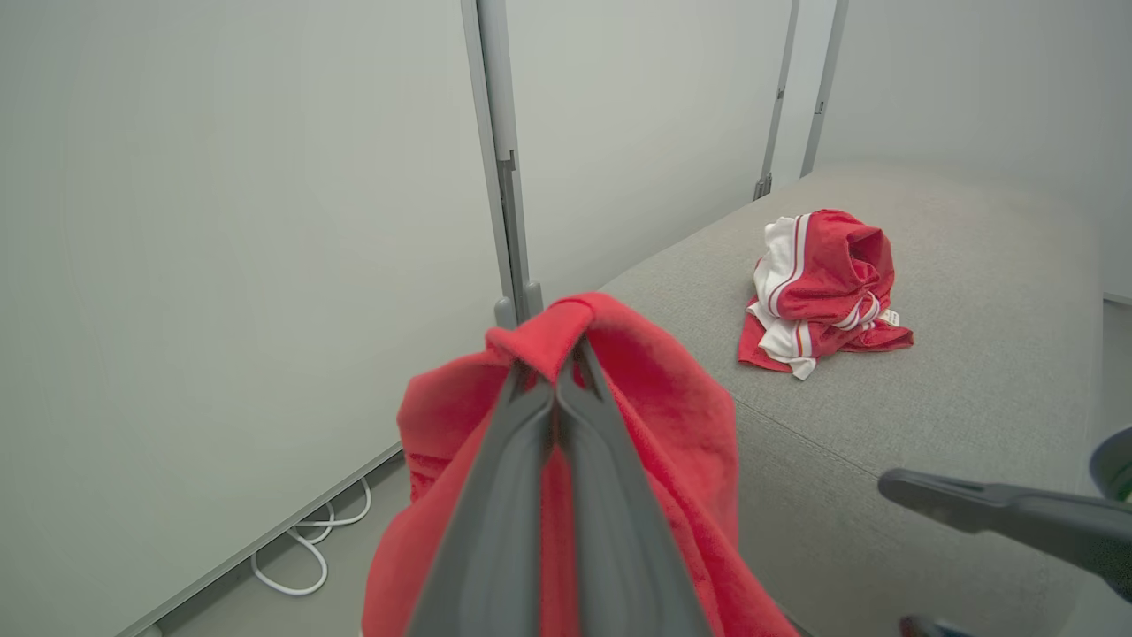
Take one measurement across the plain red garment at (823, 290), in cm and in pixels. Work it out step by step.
True size ≈ 16.8 cm
Edge pixels: (747, 309), (894, 273)
Apparent size = sqrt((894 - 747)^2 + (309 - 273)^2) = 151 px
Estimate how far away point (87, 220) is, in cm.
38.5
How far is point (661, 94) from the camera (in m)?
0.969
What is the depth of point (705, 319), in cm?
52.9
